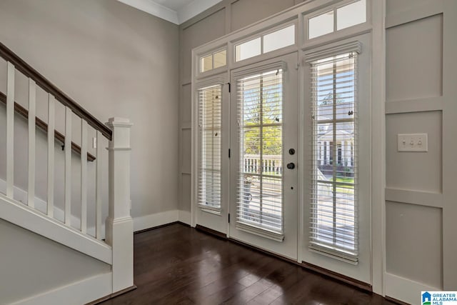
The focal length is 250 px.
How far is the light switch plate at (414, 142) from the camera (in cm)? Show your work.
Edges: (397, 142), (427, 142)
Real size ≈ 22.4 cm
Size in the image = 427 - 397 = 30 px
Depth = focal length * real size / size in the image = 250 * 22.4 / 30 = 186.7 cm
